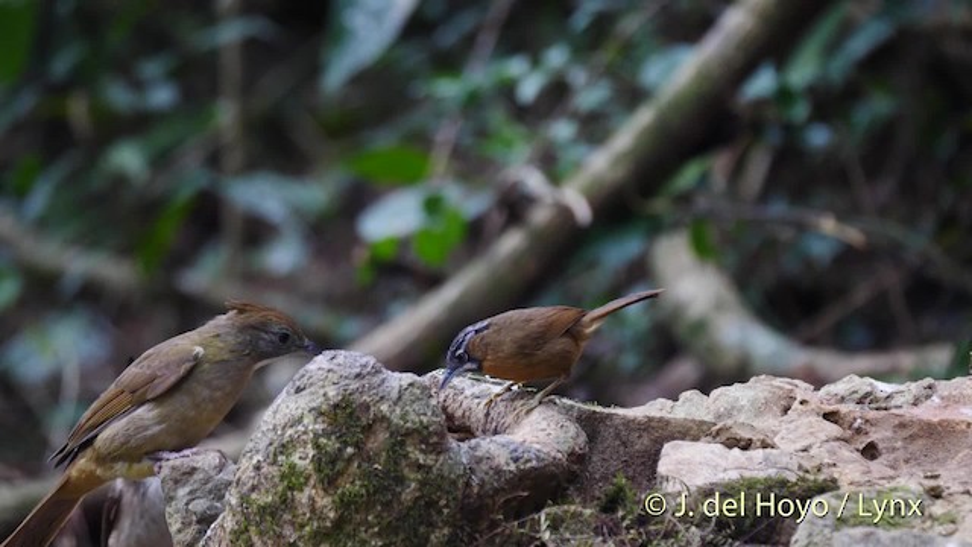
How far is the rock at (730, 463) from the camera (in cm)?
482.0
